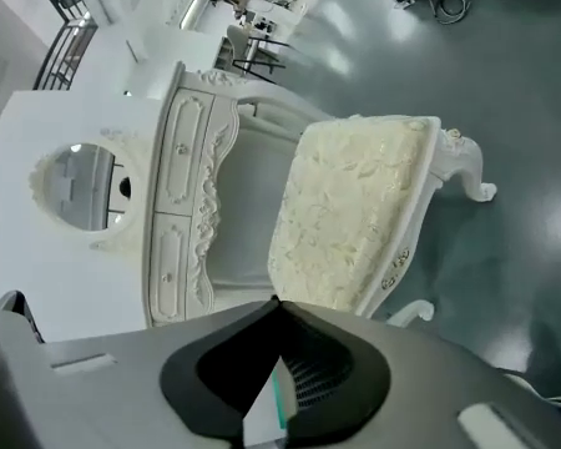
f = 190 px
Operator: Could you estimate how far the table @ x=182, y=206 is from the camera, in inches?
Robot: 21.7 inches
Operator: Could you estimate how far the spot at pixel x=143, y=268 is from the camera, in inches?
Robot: 20.2 inches
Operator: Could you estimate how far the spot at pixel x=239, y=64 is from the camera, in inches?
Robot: 69.4 inches
